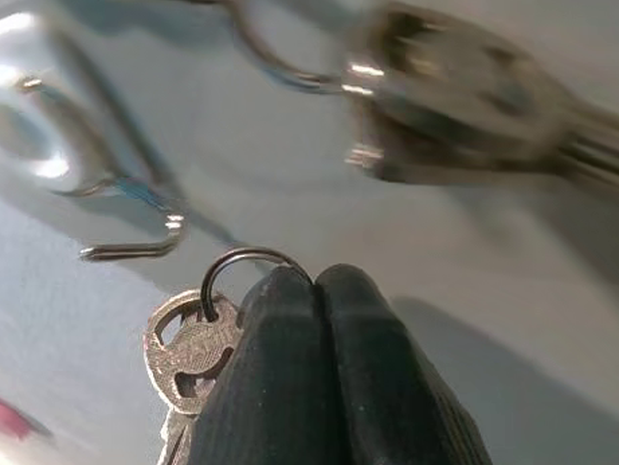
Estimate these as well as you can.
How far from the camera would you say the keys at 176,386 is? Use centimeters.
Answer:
10.3 cm
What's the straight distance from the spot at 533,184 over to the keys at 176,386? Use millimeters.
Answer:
72 mm
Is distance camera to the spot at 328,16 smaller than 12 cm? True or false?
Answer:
True
